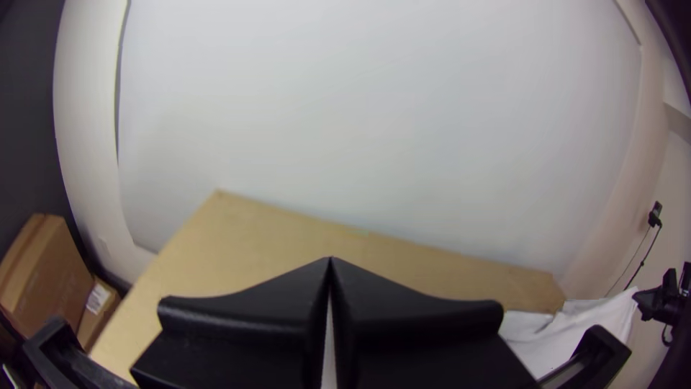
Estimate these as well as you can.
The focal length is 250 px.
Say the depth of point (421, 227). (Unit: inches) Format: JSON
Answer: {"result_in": 25.2}
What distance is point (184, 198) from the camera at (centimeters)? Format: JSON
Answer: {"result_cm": 63.1}
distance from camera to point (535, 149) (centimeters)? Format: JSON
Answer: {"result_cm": 50.4}
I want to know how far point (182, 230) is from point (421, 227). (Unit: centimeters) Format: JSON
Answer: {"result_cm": 58.3}
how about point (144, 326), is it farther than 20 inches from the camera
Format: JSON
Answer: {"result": false}
